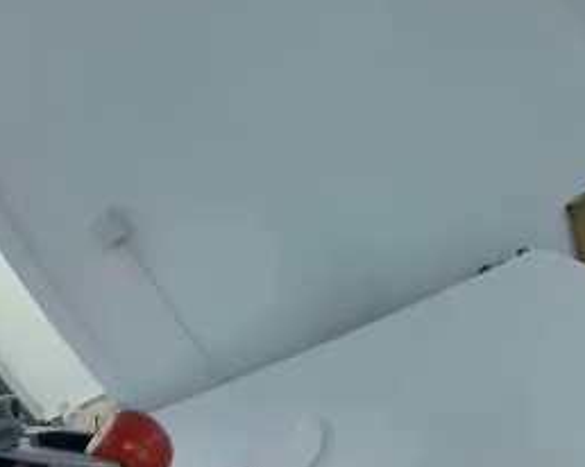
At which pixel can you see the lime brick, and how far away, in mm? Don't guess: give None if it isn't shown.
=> None
